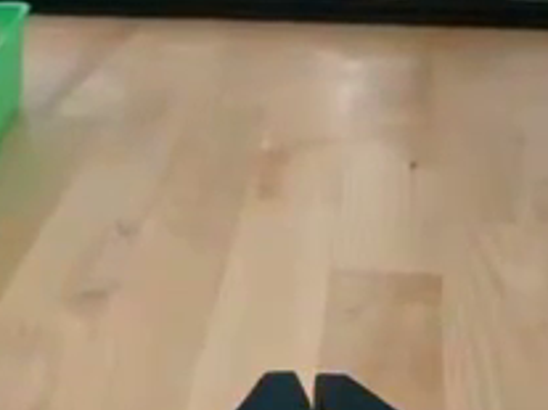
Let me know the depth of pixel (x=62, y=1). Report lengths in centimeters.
63.5cm
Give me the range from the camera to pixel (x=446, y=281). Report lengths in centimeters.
37.2cm
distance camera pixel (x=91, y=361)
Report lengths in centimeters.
33.0cm
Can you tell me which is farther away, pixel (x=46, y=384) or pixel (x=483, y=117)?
pixel (x=483, y=117)
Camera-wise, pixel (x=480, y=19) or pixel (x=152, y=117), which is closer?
pixel (x=152, y=117)
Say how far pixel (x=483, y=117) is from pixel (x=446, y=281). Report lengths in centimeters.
15.3cm
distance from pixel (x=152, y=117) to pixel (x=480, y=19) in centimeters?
24.4cm
